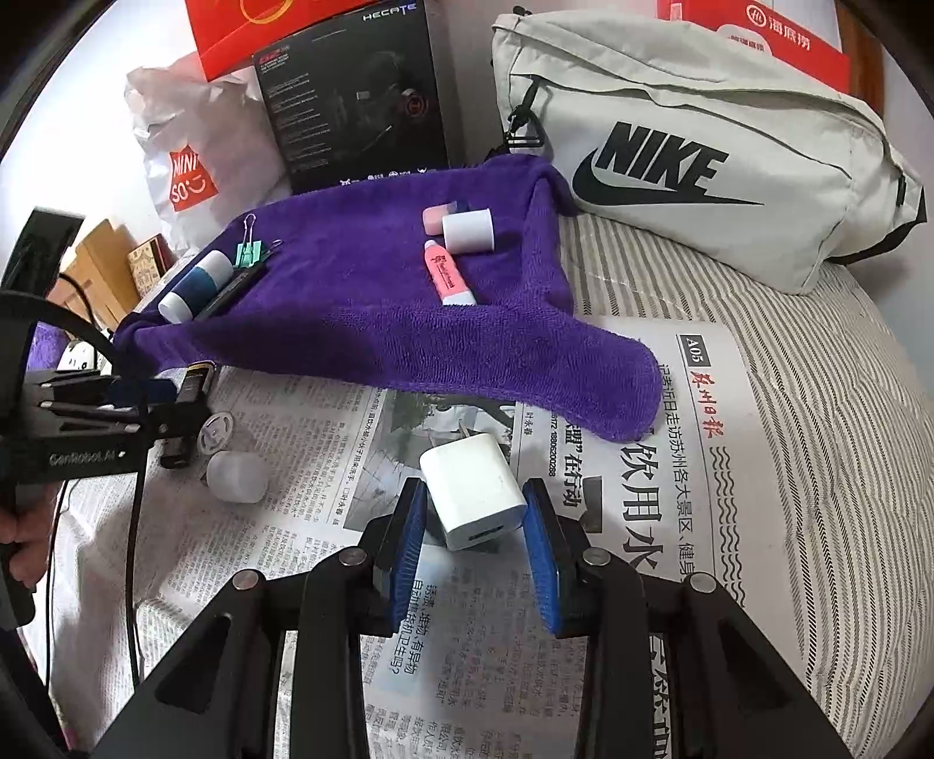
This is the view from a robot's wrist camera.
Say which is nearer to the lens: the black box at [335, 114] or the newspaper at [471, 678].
The newspaper
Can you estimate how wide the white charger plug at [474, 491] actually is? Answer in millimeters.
25 mm
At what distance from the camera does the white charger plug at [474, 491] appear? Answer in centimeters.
10.4 cm
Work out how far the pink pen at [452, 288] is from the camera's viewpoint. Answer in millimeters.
183 mm
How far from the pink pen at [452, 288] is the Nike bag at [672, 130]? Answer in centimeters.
18.7 cm
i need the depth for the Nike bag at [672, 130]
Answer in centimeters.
16.1 cm
